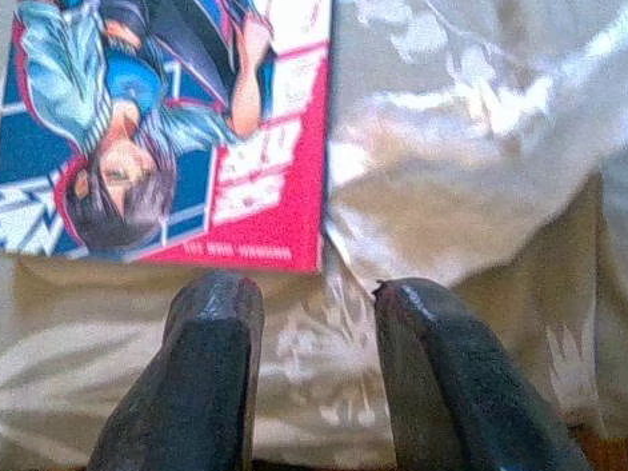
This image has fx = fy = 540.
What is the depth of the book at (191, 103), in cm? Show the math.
Real size: about 15.8 cm
Edge pixels: (3, 95), (326, 110)
Size in pixels = sqrt((326 - 3)^2 + (110 - 95)^2) = 323 px
Depth = focal length * real size / size in pixels = 540 * 15.8 / 323 = 26.4 cm
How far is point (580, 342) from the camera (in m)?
0.274
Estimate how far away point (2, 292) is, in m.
0.270
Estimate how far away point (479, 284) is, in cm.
26.8
